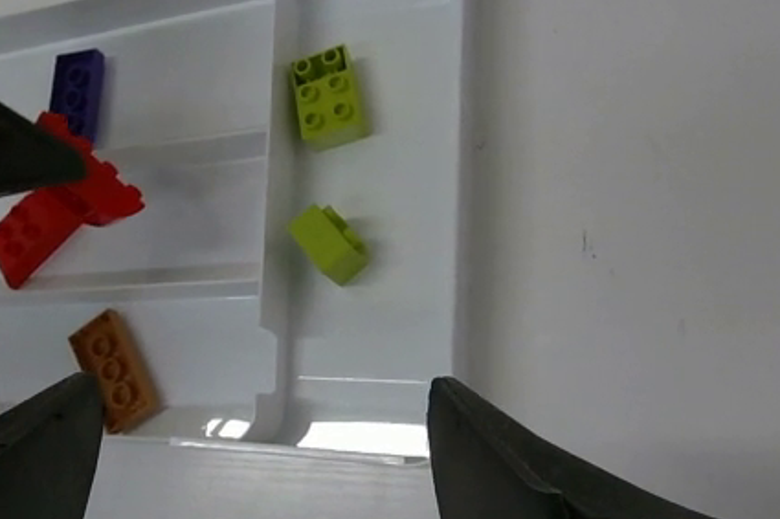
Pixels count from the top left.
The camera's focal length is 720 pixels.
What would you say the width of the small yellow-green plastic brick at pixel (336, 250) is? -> 23 mm
